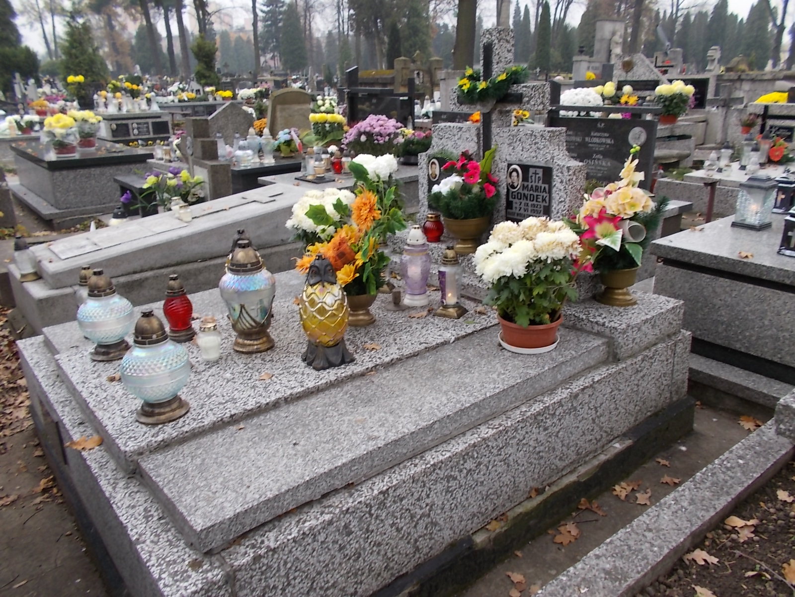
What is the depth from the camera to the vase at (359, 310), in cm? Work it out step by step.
Opposite edges: (362, 294), (362, 326)
Actual size across the view ≈ 12.4 cm
Size in the image = 326 - 294 = 32 px
Focal length ≈ 600 px
Depth = focal length × actual size / size in the image = 600 × 12.4 / 32 = 232.5 cm
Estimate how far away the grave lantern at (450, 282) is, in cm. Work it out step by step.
Opposite edges: (452, 246), (446, 317)
Actual size across the view ≈ 29.0 cm
Size in the image = √((452 - 446)² + (317 - 246)²) = 71 px
Depth = focal length × actual size / size in the image = 600 × 29.0 / 71 = 245.1 cm
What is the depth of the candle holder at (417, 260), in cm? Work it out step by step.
Opposite edges: (415, 224), (415, 307)
Actual size across the view ≈ 36.0 cm
Size in the image = 307 - 224 = 83 px
Depth = focal length × actual size / size in the image = 600 × 36.0 / 83 = 260.2 cm
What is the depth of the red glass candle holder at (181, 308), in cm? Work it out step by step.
Opposite edges: (170, 274), (184, 342)
Actual size across the view ≈ 25.4 cm
Size in the image = √((184 - 170)² + (342 - 274)²) = 69 px
Depth = focal length × actual size / size in the image = 600 × 25.4 / 69 = 220.9 cm
